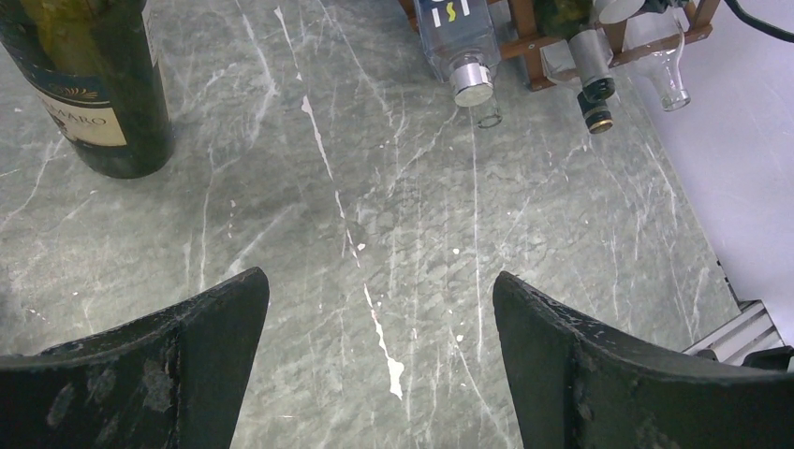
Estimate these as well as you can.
- Relative to the camera, where is the bottle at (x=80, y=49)? Axes are x right, y down, z forward; units are centimeters.
= (-16.1, -9.1, 20.4)
